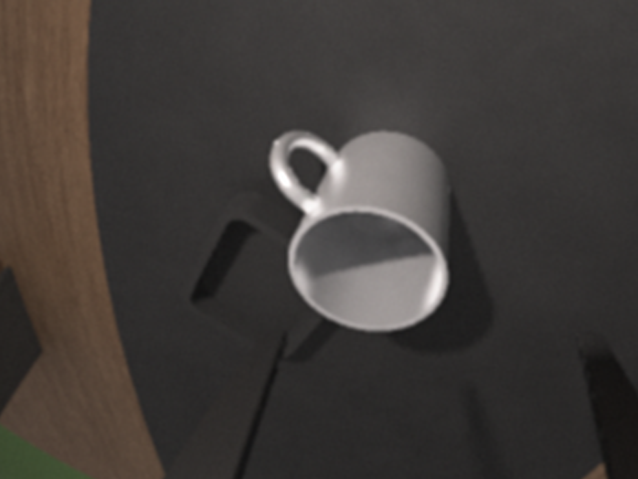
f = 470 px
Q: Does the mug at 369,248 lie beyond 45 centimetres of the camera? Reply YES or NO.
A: NO
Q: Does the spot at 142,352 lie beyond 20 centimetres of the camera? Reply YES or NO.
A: YES
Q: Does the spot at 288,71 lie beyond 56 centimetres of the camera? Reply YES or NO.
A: NO
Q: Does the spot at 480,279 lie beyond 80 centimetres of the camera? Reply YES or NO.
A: NO
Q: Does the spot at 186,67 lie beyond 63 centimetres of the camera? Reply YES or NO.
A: NO
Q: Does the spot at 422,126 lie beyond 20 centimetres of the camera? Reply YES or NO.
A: YES
